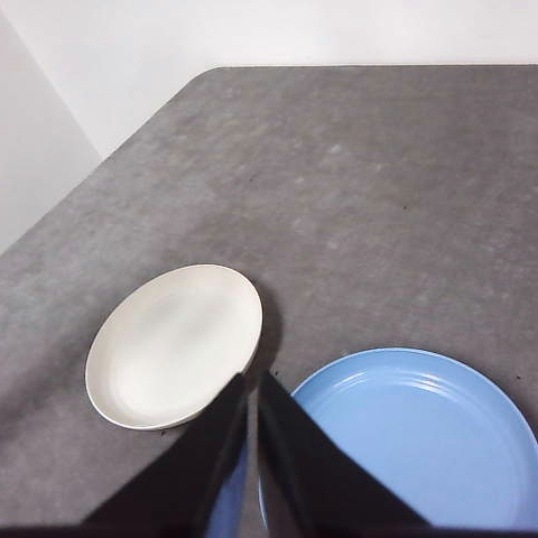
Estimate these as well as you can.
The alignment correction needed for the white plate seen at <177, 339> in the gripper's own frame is 7.9 cm left and 20.1 cm down.
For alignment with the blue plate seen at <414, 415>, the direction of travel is right.
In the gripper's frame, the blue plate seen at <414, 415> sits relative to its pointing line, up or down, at 18.5 cm down.
